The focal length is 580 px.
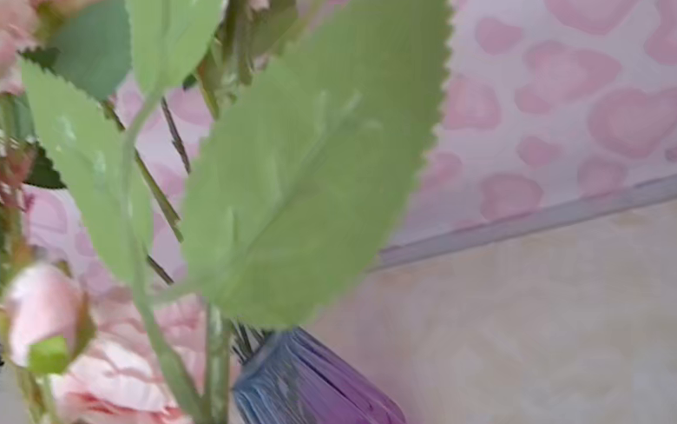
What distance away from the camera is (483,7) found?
0.483 metres

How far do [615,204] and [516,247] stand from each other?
0.298ft

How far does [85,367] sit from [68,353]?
1.8 centimetres

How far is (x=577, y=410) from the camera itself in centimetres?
49.1

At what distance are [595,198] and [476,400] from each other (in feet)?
0.706

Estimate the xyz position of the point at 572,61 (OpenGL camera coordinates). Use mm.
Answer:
(183, 119, -517)

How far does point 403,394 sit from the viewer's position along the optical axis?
550 mm

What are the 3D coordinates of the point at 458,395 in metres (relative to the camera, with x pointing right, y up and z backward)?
(0.089, -0.136, -0.530)

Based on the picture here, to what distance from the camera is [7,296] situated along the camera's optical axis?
0.161 meters

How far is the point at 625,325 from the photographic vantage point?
51.5 centimetres

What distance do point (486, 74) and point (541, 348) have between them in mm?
212

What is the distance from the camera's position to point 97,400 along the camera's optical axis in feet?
0.603

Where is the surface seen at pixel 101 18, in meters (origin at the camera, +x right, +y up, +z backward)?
(-0.106, 0.081, -0.238)

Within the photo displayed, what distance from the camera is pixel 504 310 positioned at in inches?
22.01

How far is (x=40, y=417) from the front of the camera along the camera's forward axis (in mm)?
188

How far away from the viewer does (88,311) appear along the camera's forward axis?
0.570 feet
